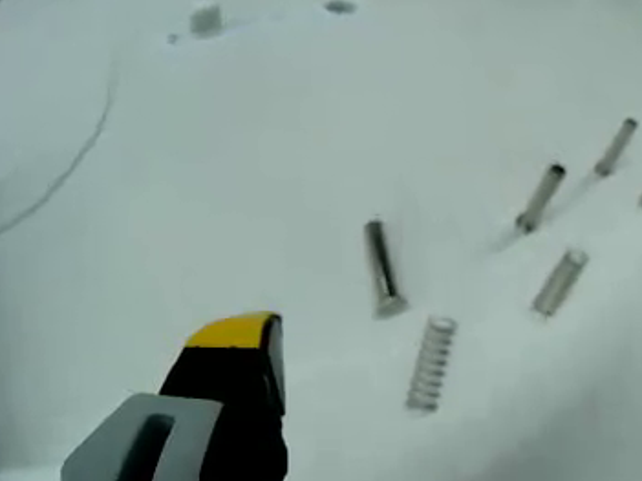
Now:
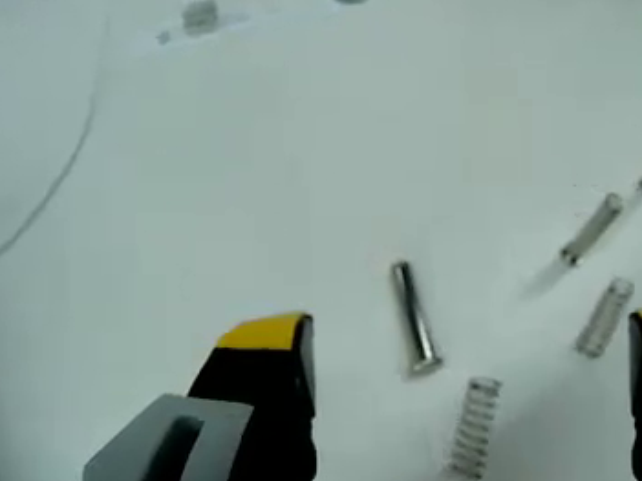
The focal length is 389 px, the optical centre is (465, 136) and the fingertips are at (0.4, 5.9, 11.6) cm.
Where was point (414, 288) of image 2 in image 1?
[385, 242]
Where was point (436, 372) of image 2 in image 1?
[402, 311]
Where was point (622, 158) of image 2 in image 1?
[586, 143]
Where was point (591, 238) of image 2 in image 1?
[543, 206]
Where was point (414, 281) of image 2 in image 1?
[386, 237]
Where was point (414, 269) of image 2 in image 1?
[386, 227]
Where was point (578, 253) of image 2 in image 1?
[534, 223]
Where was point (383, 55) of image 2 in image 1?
[369, 56]
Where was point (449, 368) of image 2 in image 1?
[413, 308]
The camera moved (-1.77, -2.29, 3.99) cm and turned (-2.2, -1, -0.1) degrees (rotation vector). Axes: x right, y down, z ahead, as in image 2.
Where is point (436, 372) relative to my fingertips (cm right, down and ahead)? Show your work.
Match in image 1: (402, 311)
Lens distortion: too large to triangulate
Estimated depth ≈ 16.3 cm
Right of the camera ≈ -1.4 cm
Down from the camera ≈ 11.4 cm
From the fingertips = (right, down, depth) - fingertips = (-1.4, 11.4, 16.3) - (0.4, 5.9, 11.6) = (-1.8, 5.5, 4.7) cm
Between the fingers? no
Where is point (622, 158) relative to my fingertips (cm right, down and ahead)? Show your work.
Match in image 1: (586, 143)
Lens distortion: too large to triangulate
Estimated depth ≈ 31.1 cm
Right of the camera ≈ 13.4 cm
Down from the camera ≈ 1.9 cm
From the fingertips = (right, down, depth) - fingertips = (13.4, 1.9, 31.1) - (0.4, 5.9, 11.6) = (13.0, -4.0, 19.5) cm
Between the fingers? no
